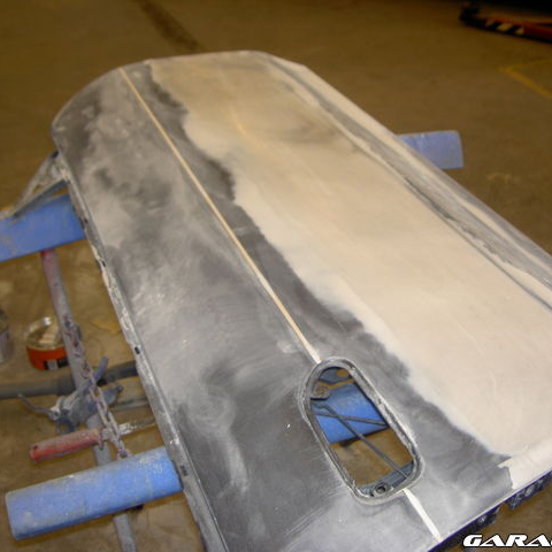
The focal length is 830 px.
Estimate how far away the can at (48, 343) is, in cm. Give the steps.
Edges: (39, 319), (54, 370)
Real size ≈ 15.5 cm
Size in pixels = √((54 - 39)² + (370 - 319)²) = 53 px
Distance = focal length × real size / size in pixels = 830 × 15.5 / 53 = 242.7 cm
